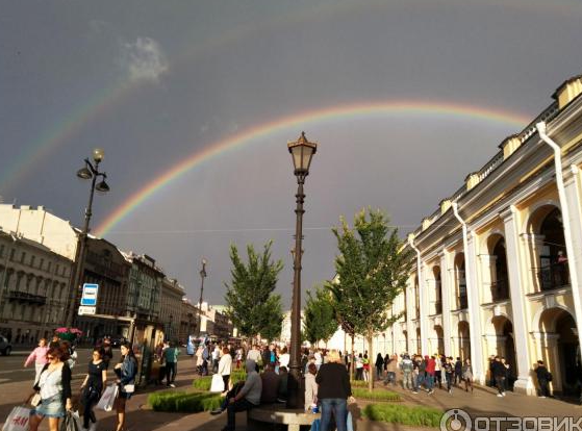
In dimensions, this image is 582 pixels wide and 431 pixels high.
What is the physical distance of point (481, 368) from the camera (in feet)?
76.7

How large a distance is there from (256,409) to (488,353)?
63.0 feet

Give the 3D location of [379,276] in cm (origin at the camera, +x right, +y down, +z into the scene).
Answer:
(436, 301, 2083)

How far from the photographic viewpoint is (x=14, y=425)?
5.74 meters

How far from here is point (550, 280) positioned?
19.4m

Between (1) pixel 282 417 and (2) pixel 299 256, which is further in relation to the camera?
(2) pixel 299 256

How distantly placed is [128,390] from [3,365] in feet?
62.3

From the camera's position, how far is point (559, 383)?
1845cm

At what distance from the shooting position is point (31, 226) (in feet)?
202

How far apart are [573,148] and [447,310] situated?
48.6 ft

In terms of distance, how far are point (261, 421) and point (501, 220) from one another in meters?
18.7

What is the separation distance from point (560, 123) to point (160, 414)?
17382 millimetres

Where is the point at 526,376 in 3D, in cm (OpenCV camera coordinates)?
(1056, 723, 1903)

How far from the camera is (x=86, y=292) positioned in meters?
16.1

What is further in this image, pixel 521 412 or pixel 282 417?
pixel 521 412

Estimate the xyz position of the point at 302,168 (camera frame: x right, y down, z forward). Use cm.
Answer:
(27, -112, 996)

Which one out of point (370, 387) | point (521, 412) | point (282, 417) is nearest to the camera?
point (282, 417)

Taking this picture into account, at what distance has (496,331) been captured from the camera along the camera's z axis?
76.3ft

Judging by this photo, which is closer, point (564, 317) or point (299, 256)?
point (299, 256)

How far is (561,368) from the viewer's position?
64.3 feet

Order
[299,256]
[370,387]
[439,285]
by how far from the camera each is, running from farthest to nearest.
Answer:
[439,285] → [370,387] → [299,256]

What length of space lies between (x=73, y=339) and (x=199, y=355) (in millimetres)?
7170

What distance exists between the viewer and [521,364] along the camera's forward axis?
19469 millimetres
